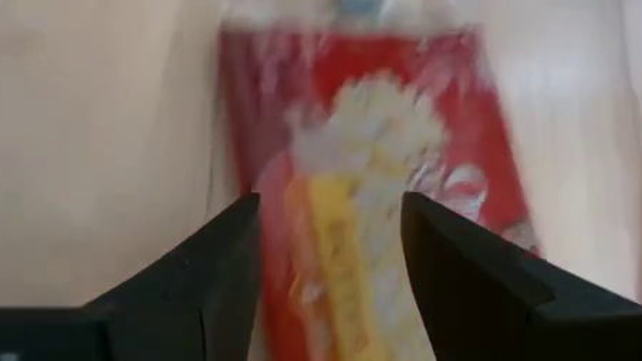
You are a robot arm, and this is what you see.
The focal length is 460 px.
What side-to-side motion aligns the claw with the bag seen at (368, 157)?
right by 1.2 centimeters

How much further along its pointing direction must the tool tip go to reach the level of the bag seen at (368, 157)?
3.1 centimeters

